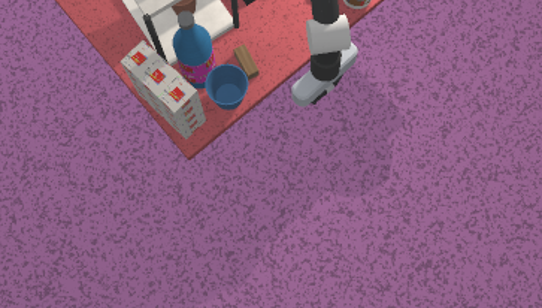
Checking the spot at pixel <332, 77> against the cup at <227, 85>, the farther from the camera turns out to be the cup at <227, 85>.
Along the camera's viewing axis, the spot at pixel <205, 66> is 1.4 meters out.
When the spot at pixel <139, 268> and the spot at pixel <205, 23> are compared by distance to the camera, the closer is the spot at pixel <205, 23>.
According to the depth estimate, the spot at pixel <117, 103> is 2.5 meters from the camera.
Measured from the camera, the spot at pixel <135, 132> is 2.5 meters away.
